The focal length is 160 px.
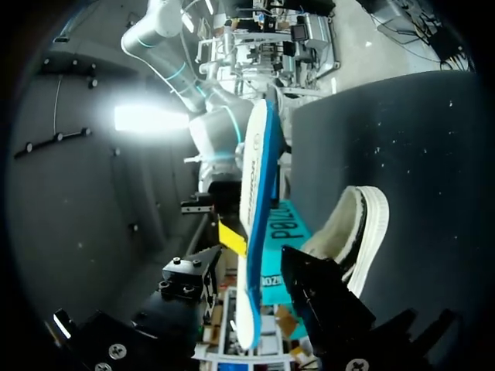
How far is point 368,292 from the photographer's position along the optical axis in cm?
17.4

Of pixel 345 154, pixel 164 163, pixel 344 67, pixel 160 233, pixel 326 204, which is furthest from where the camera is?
pixel 164 163

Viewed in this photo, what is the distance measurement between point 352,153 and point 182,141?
4.495 m

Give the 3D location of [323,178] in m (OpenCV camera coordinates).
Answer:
(0.184, -0.031, 0.394)

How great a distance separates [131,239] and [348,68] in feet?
12.758

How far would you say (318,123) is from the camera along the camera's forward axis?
39.2 cm

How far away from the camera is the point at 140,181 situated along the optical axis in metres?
2.489

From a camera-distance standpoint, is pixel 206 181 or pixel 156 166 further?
pixel 156 166

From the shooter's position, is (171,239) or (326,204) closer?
(326,204)

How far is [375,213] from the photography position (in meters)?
0.165

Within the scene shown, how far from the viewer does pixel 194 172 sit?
16.256 ft

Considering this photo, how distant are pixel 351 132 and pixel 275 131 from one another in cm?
24.4

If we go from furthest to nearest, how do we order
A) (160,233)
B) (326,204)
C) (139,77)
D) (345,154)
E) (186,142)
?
(186,142)
(160,233)
(139,77)
(326,204)
(345,154)

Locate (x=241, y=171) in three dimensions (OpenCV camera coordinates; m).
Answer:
(-0.021, -0.037, 0.316)

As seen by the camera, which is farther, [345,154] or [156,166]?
[156,166]

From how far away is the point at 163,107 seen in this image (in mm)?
2858

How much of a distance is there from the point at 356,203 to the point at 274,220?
0.441m

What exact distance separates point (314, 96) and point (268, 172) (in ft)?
4.640

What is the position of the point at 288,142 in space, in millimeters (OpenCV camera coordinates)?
(299, -398, 1310)

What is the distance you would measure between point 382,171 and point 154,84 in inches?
145.53

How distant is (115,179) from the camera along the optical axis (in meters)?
1.944

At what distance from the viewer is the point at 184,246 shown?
3.448 metres

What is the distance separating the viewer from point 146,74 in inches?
78.56
